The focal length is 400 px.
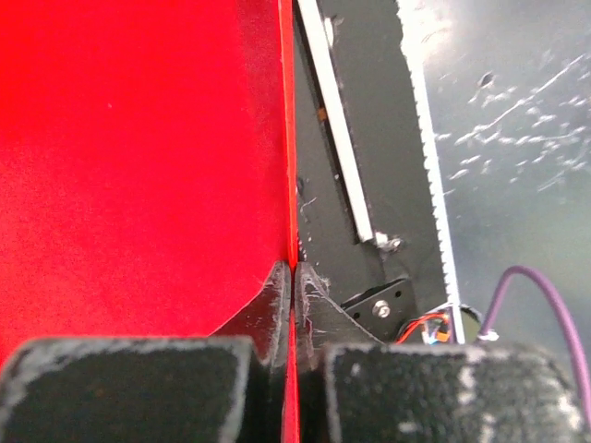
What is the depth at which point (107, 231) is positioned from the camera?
0.203 metres

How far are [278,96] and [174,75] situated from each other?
47 millimetres

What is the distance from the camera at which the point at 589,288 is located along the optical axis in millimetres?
434

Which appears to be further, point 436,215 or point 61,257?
point 436,215

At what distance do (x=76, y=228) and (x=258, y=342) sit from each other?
16.9 centimetres

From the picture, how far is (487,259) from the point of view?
1.194ft

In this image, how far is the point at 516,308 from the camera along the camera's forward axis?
1.299ft

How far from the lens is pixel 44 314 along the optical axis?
0.739 feet

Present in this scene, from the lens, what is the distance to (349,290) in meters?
0.319

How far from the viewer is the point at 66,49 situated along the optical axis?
181mm

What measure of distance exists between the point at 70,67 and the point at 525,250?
0.395 metres

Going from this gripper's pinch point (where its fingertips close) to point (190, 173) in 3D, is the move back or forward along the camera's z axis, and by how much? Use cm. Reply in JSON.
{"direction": "forward", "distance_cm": 3.7}

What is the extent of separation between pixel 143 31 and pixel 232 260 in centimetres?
11.0

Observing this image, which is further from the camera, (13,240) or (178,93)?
(13,240)

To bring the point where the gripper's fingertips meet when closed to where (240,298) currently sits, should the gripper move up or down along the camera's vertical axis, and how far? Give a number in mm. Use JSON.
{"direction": "down", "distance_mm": 20}

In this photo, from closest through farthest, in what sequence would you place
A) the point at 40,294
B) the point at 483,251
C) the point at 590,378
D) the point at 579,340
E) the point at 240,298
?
the point at 240,298
the point at 40,294
the point at 483,251
the point at 579,340
the point at 590,378

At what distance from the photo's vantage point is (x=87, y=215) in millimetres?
203

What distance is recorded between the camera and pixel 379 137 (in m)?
0.292

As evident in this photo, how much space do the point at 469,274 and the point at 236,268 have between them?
252 mm

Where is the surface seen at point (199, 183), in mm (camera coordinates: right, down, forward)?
(-45, -18, 187)

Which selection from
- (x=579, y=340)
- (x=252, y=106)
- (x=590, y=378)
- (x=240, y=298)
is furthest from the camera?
(x=590, y=378)

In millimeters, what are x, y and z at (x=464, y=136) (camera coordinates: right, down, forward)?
(136, -69, 319)

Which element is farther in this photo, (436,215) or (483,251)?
(483,251)

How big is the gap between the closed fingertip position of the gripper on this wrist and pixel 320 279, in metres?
0.161

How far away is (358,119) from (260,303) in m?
0.210

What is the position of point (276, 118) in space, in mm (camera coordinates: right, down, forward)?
(-8, -45, 173)

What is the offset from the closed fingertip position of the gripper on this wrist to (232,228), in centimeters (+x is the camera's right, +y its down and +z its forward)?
(-2.9, -1.5, 4.0)
